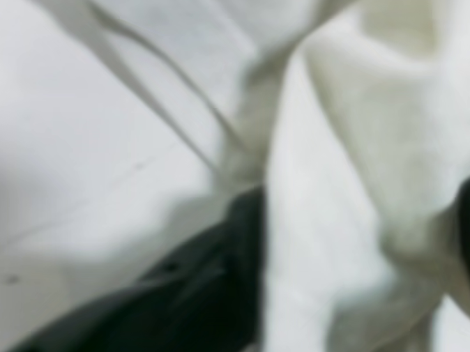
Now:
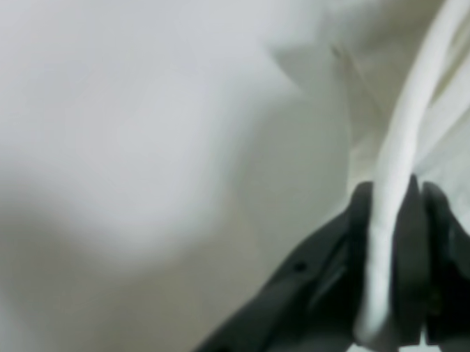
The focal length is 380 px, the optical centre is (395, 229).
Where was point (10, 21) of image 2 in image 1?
out of view
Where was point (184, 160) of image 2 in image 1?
out of view
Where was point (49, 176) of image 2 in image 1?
out of view
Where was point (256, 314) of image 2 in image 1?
on the gripper
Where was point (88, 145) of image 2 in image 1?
out of view
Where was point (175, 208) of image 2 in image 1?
out of view
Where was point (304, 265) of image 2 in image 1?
on the gripper
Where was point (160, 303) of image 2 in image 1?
out of view
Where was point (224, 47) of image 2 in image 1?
out of view
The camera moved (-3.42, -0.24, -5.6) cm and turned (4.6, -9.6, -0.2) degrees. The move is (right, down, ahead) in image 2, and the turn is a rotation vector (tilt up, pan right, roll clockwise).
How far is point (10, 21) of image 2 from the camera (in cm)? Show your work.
In image 1: out of view, so can't triangulate
Estimated depth ≈ 17.7 cm
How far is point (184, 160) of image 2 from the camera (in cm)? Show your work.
In image 1: out of view, so can't triangulate
Estimated depth ≈ 16.6 cm
